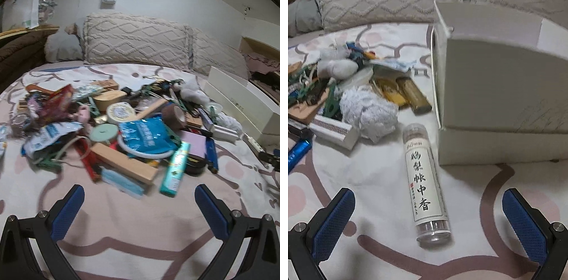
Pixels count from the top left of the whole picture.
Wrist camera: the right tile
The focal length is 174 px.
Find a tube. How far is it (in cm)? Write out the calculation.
Location: (427, 179)
Edges: (409, 187), (438, 182)
Size in the image = sqrt((438 - 409)**2 + (187 - 182)**2) = 29 px
Actual size ~ 2.2 cm
Distance from the camera = focal length * actual size / size in the image = 174 * 2.2 / 29 = 13.2 cm
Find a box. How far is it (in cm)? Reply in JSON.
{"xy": [527, 92], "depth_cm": 9.9}
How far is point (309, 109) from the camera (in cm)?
19.1
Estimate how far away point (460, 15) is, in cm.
29.2
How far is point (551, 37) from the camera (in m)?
0.258
